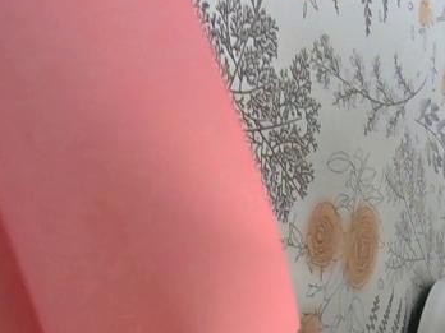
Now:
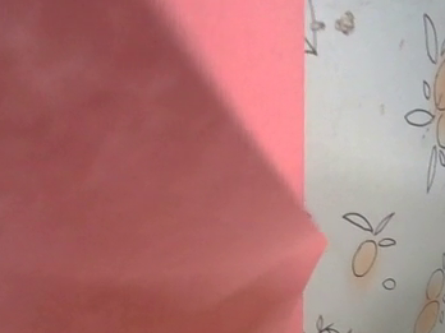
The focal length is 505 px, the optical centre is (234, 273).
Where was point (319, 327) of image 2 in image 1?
out of view
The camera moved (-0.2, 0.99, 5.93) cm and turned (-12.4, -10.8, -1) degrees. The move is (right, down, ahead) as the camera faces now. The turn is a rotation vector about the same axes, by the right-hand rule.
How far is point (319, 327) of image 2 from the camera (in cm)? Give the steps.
In image 1: out of view, so can't triangulate
Estimated depth: about 10.1 cm
